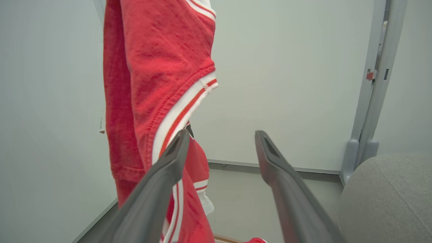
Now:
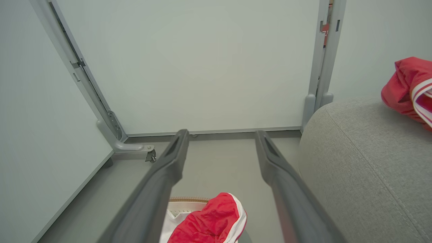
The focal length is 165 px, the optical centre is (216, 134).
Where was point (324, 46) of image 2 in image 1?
[370, 94]
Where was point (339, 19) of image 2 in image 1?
[387, 68]
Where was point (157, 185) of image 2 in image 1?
on the gripper
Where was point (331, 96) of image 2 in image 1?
[376, 144]
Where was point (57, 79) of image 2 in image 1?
hidden
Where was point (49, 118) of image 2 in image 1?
[101, 136]
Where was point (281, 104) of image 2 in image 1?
[320, 146]
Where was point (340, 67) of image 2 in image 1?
[388, 115]
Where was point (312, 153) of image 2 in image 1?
[359, 210]
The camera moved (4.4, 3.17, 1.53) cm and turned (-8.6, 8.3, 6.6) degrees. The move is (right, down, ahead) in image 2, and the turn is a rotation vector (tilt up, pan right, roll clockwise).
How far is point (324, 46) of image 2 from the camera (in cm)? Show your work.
Same point in image 1: (370, 94)
Lens distortion: too large to triangulate
Depth by eye ≈ 59.4 cm
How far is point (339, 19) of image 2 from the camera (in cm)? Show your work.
Same point in image 1: (387, 68)
Lens distortion: too large to triangulate
Depth by eye ≈ 52.6 cm
